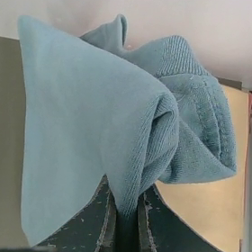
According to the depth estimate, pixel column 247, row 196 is 0.515 m from the camera.
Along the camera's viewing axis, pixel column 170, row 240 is 0.080 m out.
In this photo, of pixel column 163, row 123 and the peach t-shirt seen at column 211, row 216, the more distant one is the peach t-shirt seen at column 211, row 216.
